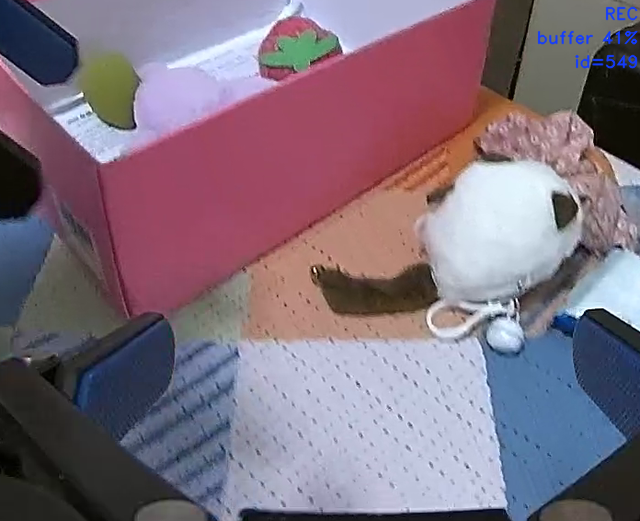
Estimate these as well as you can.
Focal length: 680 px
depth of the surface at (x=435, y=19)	38cm
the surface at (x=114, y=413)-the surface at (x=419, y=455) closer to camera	the surface at (x=114, y=413)
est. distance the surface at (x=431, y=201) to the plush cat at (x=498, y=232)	5cm
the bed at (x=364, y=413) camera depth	32cm
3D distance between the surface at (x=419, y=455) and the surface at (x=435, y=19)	24cm
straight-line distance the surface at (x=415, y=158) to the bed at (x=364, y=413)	20cm
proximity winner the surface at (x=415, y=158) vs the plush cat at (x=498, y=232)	the plush cat at (x=498, y=232)
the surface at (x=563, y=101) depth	121cm
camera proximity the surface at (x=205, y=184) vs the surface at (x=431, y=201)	the surface at (x=205, y=184)
